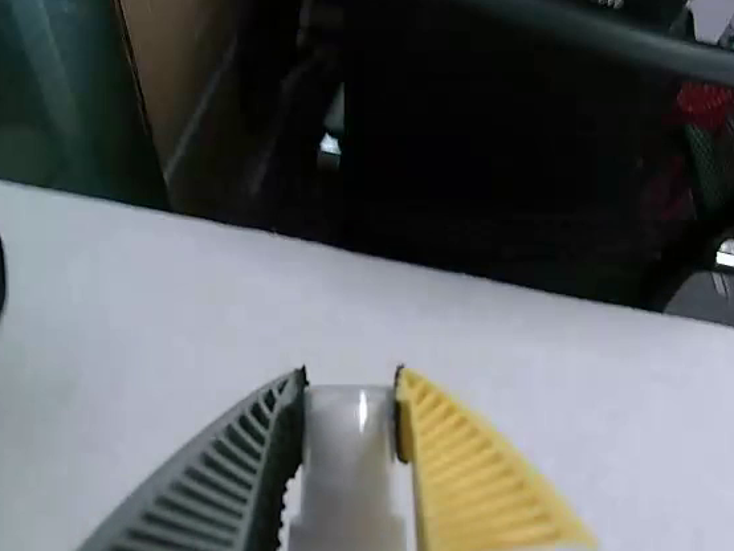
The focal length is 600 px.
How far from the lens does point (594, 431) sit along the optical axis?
43.7 centimetres

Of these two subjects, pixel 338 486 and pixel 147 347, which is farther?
pixel 147 347

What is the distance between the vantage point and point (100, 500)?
358mm

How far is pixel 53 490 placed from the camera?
356mm

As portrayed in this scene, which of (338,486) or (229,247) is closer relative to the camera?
(338,486)

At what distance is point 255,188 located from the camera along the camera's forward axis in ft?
4.695

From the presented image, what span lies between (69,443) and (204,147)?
3.599 feet

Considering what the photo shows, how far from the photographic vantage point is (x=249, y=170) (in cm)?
146.9

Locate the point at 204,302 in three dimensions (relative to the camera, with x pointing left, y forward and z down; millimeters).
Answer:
(121, 445, 20)

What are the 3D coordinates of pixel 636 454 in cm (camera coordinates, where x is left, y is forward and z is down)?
(-19.2, 43.2, 12.8)

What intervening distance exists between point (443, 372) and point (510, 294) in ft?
0.333

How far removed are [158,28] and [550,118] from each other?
2.647 feet

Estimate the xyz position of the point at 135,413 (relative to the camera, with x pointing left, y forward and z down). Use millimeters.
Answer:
(150, 390, 90)

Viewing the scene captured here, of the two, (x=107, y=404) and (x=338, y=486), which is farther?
(x=107, y=404)

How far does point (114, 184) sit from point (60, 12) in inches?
12.48

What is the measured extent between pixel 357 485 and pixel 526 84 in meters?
0.439

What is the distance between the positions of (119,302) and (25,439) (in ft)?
0.352

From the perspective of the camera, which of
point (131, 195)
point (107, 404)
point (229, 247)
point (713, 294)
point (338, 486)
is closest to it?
point (338, 486)

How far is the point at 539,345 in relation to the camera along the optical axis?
18.69 inches

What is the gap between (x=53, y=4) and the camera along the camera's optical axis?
0.813 m

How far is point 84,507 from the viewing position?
0.354 metres

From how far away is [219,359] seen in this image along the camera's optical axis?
1.378ft

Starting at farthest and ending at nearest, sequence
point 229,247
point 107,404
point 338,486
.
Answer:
point 229,247, point 107,404, point 338,486
